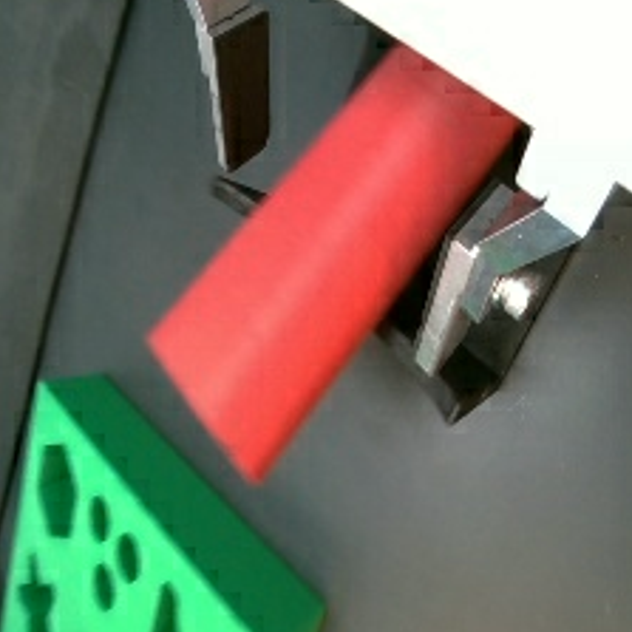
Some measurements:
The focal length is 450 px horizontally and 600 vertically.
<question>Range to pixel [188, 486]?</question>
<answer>28.1 cm</answer>
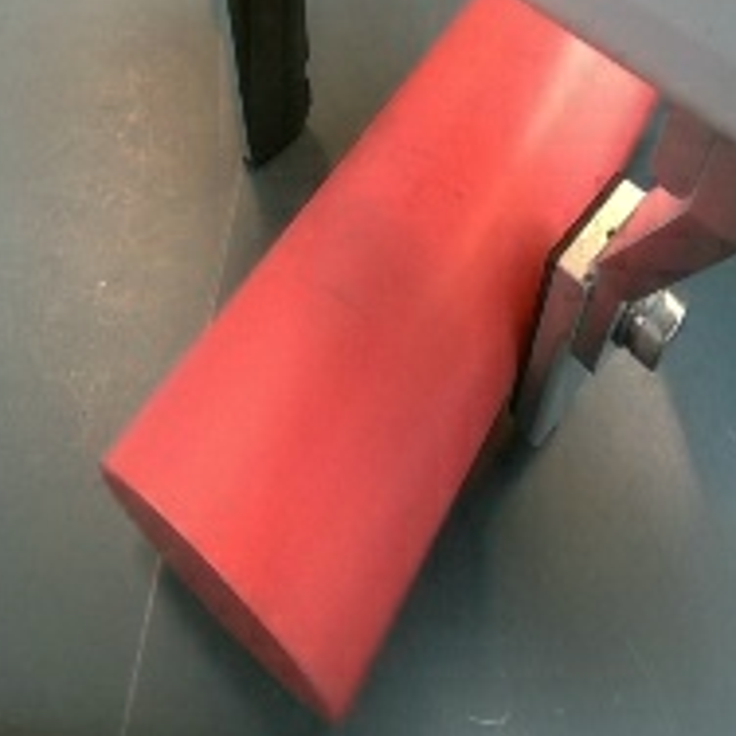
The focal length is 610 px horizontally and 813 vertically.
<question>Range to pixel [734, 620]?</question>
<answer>12.1 cm</answer>
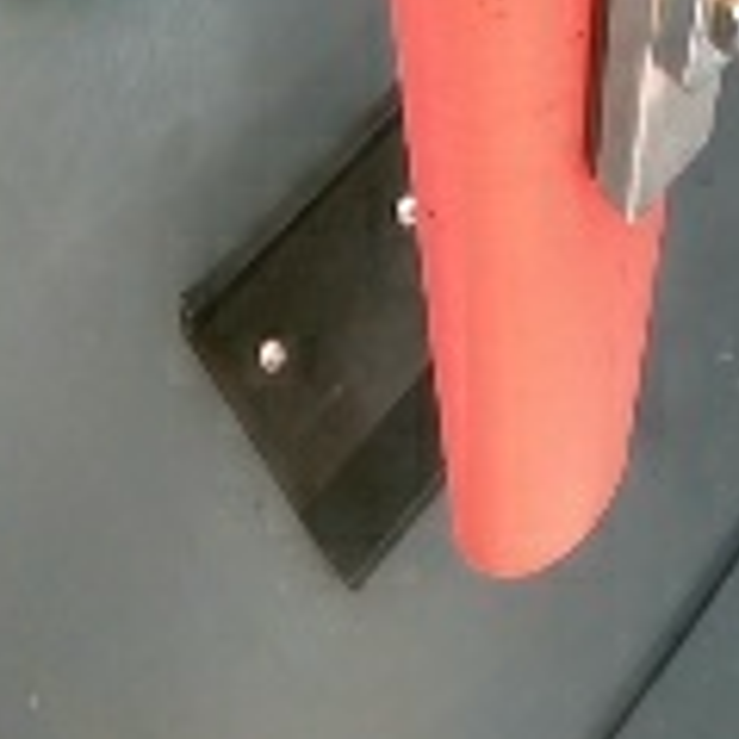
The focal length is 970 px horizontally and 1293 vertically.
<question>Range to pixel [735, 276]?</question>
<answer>46.5 cm</answer>
